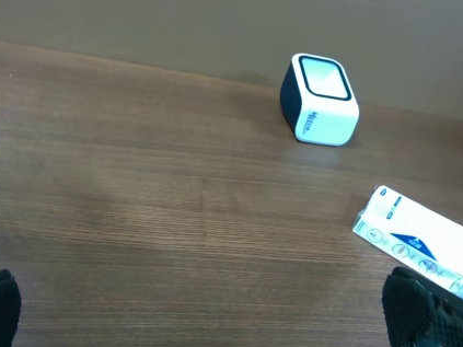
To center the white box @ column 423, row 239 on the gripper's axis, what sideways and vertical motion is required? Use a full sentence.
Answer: The in-plane displacement from the gripper axis to the white box @ column 423, row 239 amounts to 0.219 meters right and 0.150 meters down.
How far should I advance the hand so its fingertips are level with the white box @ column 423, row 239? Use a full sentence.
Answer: The along-axis distance from the fingertips to the white box @ column 423, row 239 works out to 0.211 meters.
